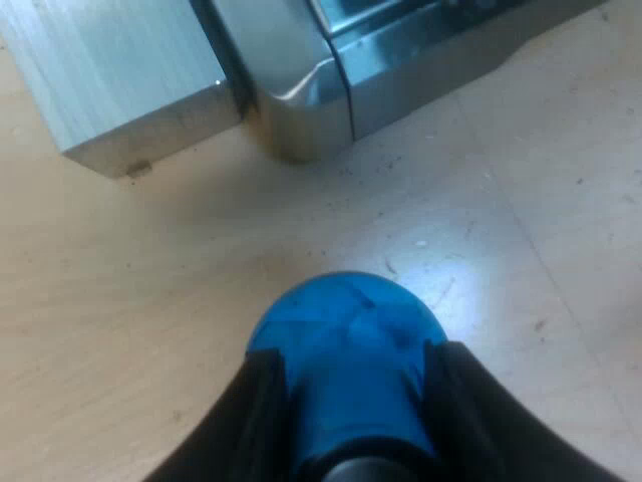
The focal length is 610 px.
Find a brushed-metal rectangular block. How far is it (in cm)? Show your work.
Location: (120, 90)
Opposite edges: (35, 100), (203, 29)
Size in pixels = √((203 - 35)² + (100 - 29)²) = 182 px
Real size ≈ 5.0 cm
Depth = focal length · real size / size in pixels = 610 · 5.0 / 182 = 16.8 cm
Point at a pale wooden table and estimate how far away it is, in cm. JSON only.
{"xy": [150, 301], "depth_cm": 22.0}
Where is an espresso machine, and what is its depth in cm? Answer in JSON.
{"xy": [301, 90], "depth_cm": 17.2}
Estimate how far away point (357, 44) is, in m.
0.169
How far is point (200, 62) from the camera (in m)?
0.170
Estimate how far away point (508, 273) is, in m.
0.228
